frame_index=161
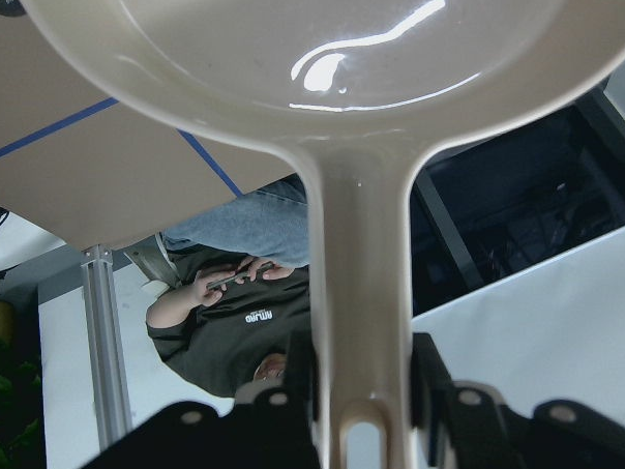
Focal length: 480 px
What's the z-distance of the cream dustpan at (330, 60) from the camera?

0.189m.

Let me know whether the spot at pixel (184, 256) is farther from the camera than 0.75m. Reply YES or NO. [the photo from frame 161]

YES.

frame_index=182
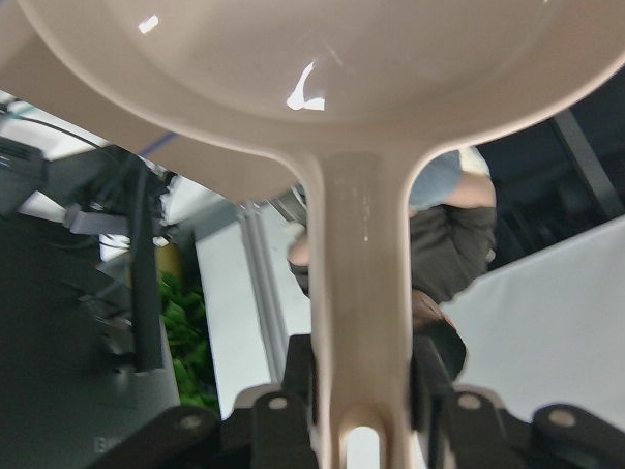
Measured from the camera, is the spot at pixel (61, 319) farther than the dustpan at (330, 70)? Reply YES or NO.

YES.

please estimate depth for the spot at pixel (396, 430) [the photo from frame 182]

0.139m.

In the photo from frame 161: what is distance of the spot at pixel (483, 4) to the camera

0.183m.

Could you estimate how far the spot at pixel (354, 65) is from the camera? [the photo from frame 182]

0.208m.

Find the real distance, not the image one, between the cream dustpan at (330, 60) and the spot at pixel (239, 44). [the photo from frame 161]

0.035m.

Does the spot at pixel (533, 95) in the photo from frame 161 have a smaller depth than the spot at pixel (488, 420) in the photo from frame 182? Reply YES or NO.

NO.

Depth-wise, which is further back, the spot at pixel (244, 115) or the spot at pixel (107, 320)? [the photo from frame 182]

The spot at pixel (107, 320).

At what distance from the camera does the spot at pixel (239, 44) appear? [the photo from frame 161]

0.185m.

